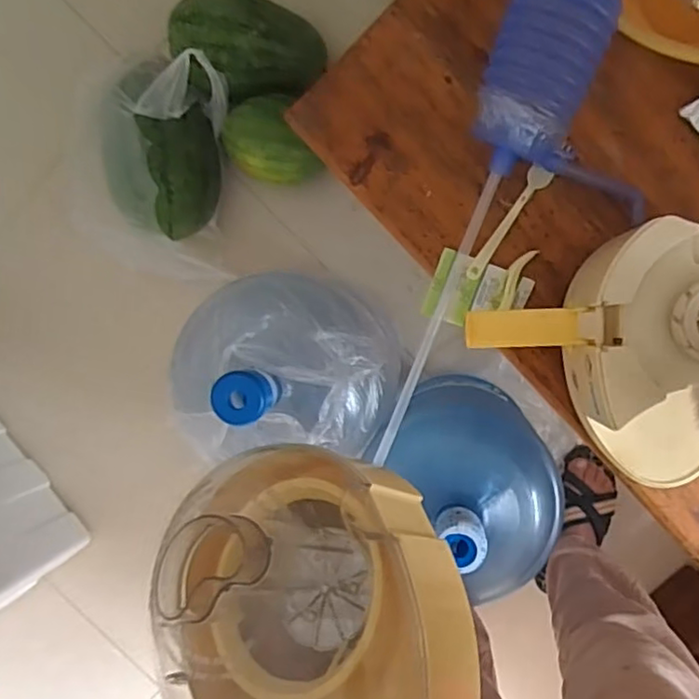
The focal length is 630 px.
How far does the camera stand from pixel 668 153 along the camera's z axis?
0.533m

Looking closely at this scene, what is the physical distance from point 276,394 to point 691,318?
45.0 cm

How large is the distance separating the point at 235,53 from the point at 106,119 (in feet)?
0.676

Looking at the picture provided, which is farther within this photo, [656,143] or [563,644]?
[563,644]

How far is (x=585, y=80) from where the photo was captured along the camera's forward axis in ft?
1.594

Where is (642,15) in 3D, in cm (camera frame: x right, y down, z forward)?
(25.1, -28.4, 52.7)

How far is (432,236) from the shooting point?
1.880ft

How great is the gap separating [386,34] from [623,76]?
209 millimetres

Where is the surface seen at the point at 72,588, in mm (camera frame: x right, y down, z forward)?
(-512, 449, 1210)

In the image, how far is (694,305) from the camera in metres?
0.397

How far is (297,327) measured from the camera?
72.5cm

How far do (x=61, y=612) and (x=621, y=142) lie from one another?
4.026ft

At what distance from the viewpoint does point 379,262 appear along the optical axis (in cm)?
115.8

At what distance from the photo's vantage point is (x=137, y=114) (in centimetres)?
95.0

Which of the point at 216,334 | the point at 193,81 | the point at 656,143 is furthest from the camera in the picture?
the point at 193,81

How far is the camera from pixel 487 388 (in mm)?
982

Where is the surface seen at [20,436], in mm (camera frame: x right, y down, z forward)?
(-592, 161, 1208)

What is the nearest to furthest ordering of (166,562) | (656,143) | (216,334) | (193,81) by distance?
(166,562) → (656,143) → (216,334) → (193,81)

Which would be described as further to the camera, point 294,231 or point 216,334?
point 294,231

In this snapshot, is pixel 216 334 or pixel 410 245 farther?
pixel 216 334

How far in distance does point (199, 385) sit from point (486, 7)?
19.38 inches

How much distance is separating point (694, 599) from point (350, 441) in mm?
649

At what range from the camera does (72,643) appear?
48.60 inches
